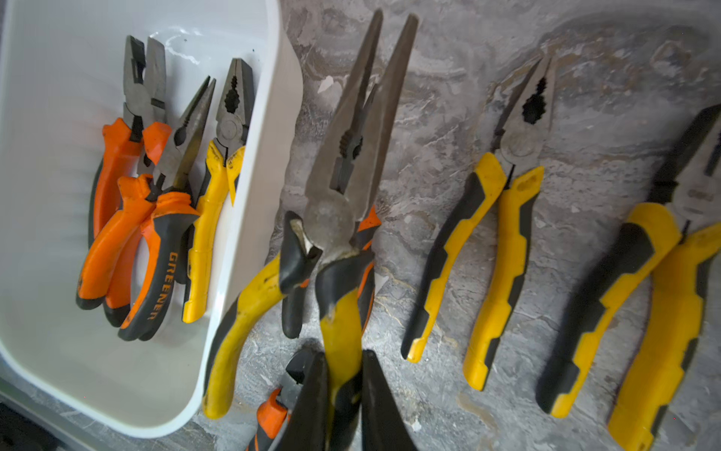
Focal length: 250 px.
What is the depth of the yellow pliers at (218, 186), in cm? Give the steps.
Real size ~ 17.8 cm
Opposite edges: (191, 322), (244, 61)
Apparent size = sqrt((244 - 191)**2 + (322 - 61)**2) = 266 px
Distance = focal length * real size / apparent size = 250 * 17.8 / 266 = 16.7 cm
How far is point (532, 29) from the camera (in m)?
0.15
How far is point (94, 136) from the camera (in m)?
0.19
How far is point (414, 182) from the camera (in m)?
0.17
